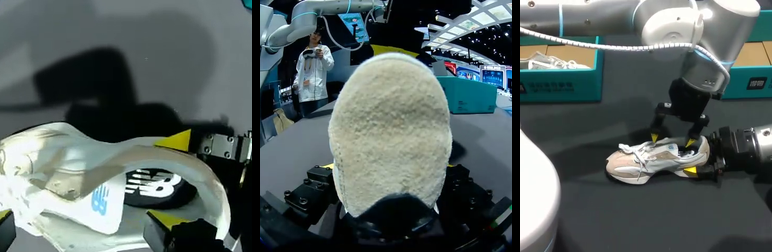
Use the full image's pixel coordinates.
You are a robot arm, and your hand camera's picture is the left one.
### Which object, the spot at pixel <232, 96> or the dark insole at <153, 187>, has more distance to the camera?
spot at pixel <232, 96>

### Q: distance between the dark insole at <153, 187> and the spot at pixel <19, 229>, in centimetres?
24.6

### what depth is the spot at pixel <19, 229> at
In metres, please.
0.232

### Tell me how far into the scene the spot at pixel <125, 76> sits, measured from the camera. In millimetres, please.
207

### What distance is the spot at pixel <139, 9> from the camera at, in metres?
0.199

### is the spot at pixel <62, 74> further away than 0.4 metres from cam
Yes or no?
No

